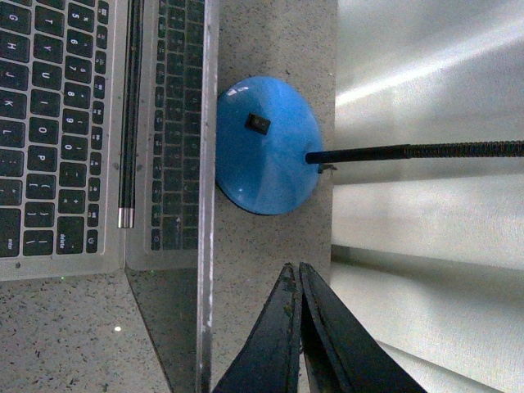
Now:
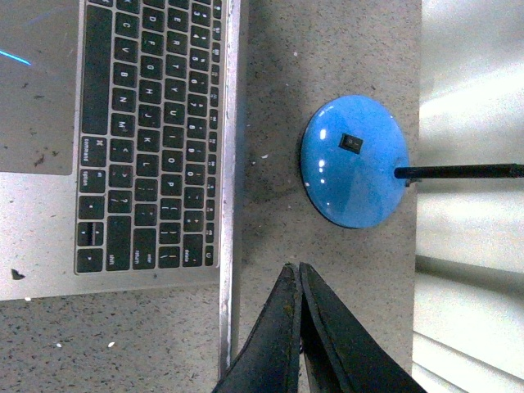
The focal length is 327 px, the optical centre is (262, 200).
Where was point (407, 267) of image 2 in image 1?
[322, 256]
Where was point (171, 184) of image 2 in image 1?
[42, 158]
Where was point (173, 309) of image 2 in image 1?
[45, 304]
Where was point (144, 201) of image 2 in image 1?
[4, 176]
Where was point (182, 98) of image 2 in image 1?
[59, 59]
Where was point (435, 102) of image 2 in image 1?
[349, 91]
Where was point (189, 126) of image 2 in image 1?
[67, 92]
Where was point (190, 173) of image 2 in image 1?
[68, 147]
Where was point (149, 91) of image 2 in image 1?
[12, 46]
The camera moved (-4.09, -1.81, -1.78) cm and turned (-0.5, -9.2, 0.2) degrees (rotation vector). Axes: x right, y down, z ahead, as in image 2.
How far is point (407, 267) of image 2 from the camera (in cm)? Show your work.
In image 1: (322, 256)
Lens distortion: small
With the camera's turn undone = (322, 256) rotated by (0.5, 9.2, -0.2) degrees = (378, 255)
Shift in x = 378 - 407 = -29 px
Pixels from centre = 378 - 262 = 116 px
Depth = (focal length * move right - pixels from centre * move ahead) / shift = (327 * (-4.09) - 116 * (-1.78)) / (-29) = (-1337.43 - (-206.48)) / (-29) = -1130.95 / (-29) = 39.0 cm
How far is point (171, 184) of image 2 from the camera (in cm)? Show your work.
In image 1: (42, 158)
Lens distortion: small
With the camera's turn undone = (42, 158) rotated by (0.5, 9.2, -0.2) degrees = (111, 159)
Shift in x = 111 - 171 = -60 px
Pixels from centre = 111 - 262 = -151 px
Depth = (focal length * move right - pixels from centre * move ahead) / shift = (327 * (-4.09) - (-151) * (-1.78)) / (-60) = (-1337.43 - 268.78) / (-60) = -1606.21 / (-60) = 26.8 cm
